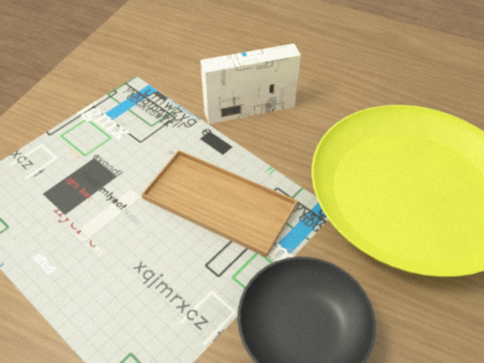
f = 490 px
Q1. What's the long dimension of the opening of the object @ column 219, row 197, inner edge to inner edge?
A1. About 17.2 centimetres.

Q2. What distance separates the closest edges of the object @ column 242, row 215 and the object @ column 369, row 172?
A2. About 2.6 centimetres.

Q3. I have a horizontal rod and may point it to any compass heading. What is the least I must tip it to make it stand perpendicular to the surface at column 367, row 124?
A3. About 53 deg.

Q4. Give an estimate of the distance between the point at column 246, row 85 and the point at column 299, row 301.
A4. About 29.8 centimetres.

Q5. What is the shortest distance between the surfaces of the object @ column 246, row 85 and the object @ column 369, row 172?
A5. About 8.1 centimetres.

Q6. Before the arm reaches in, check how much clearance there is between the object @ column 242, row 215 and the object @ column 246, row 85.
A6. About 6.8 centimetres.

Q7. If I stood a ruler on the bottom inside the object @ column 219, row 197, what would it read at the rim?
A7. About 0.9 centimetres.

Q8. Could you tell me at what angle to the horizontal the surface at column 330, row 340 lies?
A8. About 0 deg.

